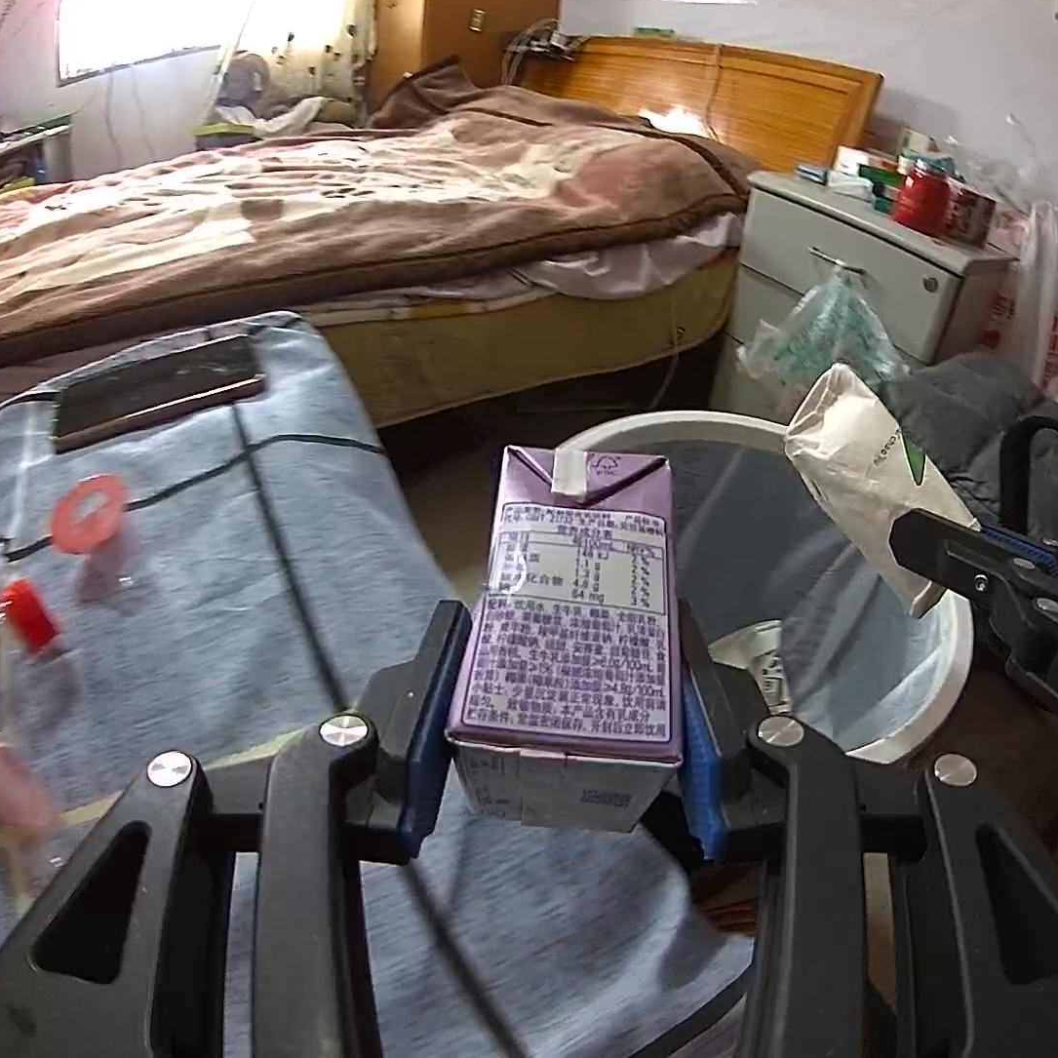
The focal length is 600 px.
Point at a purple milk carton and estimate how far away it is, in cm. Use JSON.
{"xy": [565, 717], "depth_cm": 8.4}
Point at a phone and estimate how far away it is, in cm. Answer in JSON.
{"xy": [169, 386], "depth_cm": 33.9}
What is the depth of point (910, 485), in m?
0.174
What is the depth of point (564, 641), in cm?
9.4
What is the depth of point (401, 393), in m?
0.800
